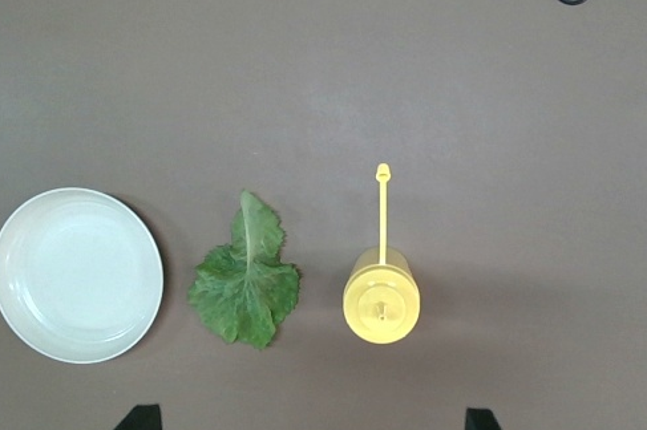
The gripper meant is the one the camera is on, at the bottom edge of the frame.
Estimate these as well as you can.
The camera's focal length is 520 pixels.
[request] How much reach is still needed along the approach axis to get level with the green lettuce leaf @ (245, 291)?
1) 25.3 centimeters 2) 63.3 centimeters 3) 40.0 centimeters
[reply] 3)
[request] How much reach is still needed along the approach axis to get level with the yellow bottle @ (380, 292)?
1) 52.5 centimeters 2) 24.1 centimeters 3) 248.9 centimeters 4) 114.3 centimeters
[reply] 2)
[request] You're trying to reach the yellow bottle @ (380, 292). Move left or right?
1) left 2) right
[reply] 2)
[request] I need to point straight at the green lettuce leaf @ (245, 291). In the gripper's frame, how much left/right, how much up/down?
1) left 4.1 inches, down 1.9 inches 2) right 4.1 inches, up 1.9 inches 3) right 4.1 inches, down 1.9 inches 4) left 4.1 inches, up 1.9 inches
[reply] 1)
